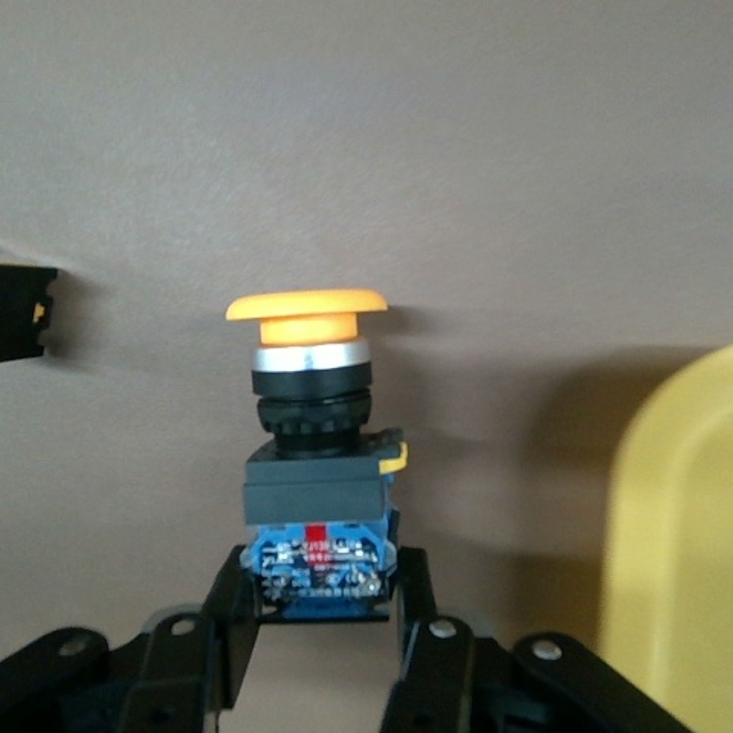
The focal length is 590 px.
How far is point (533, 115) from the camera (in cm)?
16.2
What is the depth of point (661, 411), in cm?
14.1
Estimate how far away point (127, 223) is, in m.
0.180
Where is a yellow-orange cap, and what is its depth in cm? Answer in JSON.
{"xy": [301, 316], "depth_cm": 13.2}
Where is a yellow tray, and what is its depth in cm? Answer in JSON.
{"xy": [729, 576], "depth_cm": 16.7}
